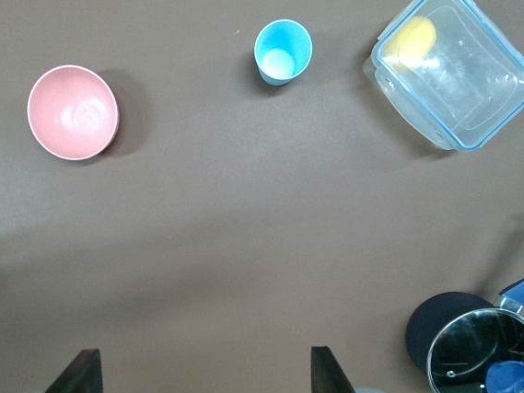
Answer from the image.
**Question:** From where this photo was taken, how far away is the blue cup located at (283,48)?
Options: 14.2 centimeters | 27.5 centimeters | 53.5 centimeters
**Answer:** 53.5 centimeters

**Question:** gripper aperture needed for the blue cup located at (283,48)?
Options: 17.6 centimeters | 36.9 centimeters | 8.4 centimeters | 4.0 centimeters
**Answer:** 8.4 centimeters

